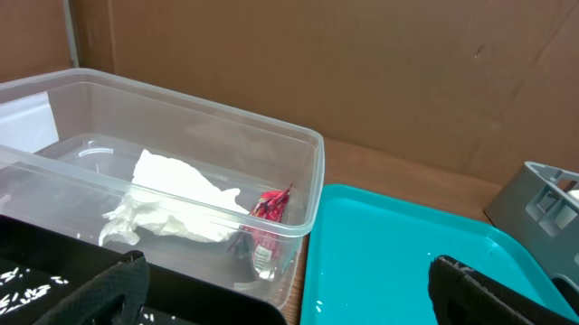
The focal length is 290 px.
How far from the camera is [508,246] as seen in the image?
1.346ft

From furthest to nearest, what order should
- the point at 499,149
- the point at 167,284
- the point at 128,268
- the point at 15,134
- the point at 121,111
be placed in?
the point at 499,149, the point at 121,111, the point at 15,134, the point at 167,284, the point at 128,268

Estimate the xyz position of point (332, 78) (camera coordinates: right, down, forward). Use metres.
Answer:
(0.081, -0.167, 0.571)

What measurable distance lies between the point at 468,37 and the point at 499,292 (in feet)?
1.837

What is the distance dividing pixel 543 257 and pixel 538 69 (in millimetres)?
332

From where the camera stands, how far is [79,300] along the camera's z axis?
65mm

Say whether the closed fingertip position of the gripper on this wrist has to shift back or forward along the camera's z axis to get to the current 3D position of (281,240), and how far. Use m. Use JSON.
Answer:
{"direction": "forward", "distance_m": 0.111}

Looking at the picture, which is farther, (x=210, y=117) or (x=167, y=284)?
(x=210, y=117)

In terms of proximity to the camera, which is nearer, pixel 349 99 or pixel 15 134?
pixel 15 134

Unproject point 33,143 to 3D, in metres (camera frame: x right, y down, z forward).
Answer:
(-0.282, -0.023, 0.319)

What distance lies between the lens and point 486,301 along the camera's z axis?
0.069 metres

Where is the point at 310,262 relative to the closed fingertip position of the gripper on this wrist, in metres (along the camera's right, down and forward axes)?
(0.022, 0.069, 0.210)

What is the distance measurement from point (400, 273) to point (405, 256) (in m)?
0.032

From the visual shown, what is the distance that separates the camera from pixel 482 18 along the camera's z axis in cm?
48.3

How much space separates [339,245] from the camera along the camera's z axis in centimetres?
35.0

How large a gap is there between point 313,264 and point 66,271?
8.59 inches

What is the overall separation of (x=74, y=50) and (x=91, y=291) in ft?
2.636

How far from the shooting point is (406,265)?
1.133ft

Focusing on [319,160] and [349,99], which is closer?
[319,160]

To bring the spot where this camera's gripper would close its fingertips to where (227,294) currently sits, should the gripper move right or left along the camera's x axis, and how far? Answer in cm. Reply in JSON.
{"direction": "left", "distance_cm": 4.4}

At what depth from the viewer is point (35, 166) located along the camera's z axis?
201mm

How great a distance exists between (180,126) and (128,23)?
382mm

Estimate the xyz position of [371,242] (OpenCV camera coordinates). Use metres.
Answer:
(0.101, 0.099, 0.367)

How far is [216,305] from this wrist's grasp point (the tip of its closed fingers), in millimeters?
152

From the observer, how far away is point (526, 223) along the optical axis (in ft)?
1.382

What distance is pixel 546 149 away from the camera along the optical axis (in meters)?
0.576

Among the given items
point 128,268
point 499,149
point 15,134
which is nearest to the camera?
point 128,268
